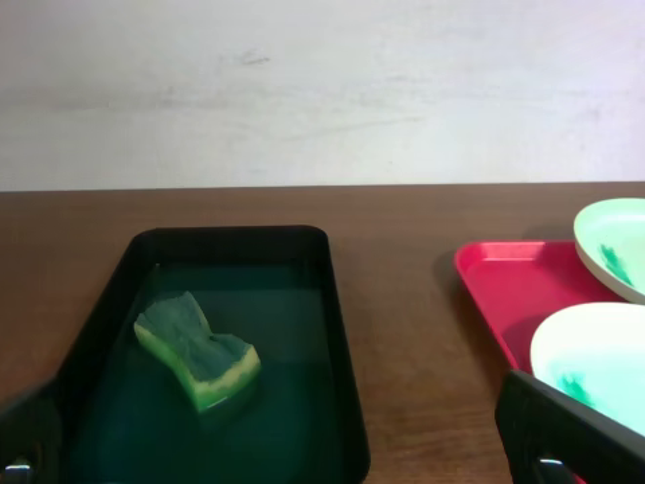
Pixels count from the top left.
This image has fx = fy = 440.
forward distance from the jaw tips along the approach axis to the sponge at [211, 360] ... 17 centimeters
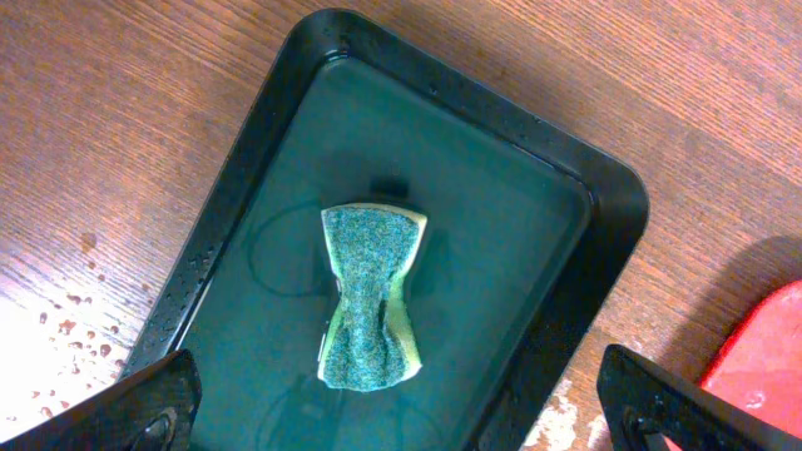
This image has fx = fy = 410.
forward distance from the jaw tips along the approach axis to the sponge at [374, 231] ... 11 centimeters
